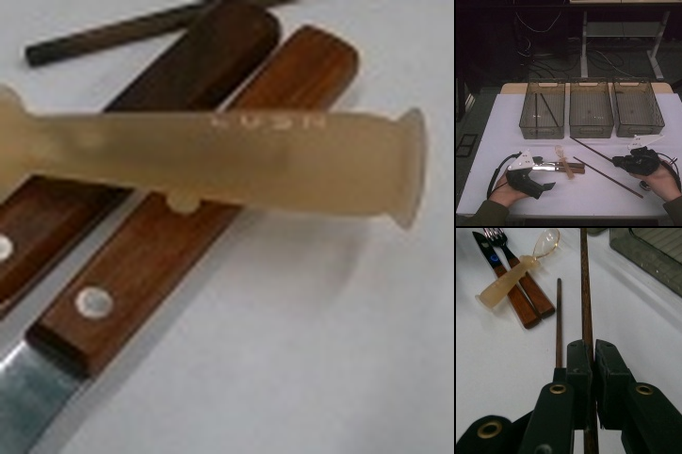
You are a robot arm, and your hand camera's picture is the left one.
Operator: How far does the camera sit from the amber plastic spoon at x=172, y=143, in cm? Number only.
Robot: 15.4
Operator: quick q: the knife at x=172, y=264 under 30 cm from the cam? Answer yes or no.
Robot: yes
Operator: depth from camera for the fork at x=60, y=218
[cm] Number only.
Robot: 15.5
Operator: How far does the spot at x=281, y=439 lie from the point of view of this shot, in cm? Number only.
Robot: 14.5
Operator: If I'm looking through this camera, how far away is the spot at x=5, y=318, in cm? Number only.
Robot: 14.9
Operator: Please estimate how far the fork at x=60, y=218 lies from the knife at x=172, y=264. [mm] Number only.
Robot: 21
